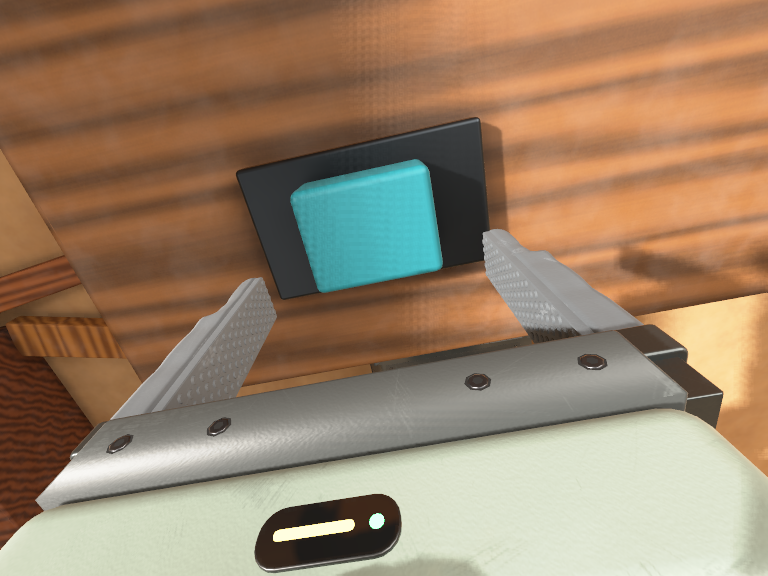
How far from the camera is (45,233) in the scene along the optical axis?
112.8 cm

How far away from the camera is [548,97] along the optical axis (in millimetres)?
296

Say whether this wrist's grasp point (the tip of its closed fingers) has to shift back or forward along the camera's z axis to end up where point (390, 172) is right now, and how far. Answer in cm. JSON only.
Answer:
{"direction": "forward", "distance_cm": 6.4}

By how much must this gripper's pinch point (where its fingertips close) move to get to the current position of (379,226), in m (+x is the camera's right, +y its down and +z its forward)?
(0.001, -0.038, 0.076)

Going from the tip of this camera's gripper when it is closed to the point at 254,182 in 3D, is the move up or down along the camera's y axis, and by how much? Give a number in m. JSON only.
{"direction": "up", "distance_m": 0.080}

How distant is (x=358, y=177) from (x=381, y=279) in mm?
77

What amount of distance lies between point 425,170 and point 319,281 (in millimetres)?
112

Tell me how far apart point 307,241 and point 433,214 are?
3.67 inches

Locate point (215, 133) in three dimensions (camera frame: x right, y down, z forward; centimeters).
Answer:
(-14.0, -12.9, 30.4)

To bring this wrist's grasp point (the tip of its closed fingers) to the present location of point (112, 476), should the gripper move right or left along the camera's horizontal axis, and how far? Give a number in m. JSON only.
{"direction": "left", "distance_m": 0.044}

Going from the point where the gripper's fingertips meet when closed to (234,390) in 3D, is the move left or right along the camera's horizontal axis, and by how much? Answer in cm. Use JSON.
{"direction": "left", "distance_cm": 5.2}

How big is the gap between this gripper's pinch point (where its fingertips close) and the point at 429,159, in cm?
14.9

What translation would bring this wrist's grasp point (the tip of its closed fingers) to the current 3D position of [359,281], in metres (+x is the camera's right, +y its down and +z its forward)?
(-0.014, 0.001, 0.094)

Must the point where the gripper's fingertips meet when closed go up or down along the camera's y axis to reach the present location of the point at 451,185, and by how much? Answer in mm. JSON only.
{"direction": "up", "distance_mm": 78}

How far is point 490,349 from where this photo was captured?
100.6 cm

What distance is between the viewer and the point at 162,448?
0.225ft

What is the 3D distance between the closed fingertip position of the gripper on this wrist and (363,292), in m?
0.182

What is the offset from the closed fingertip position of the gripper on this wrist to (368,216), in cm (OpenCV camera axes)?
(-0.6, -4.5, 7.3)

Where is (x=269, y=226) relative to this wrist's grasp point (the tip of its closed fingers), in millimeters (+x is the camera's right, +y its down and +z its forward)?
(-93, -47, 126)

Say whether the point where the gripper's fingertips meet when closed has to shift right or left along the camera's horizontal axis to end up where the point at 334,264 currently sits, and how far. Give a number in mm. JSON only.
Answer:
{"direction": "left", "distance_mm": 33}
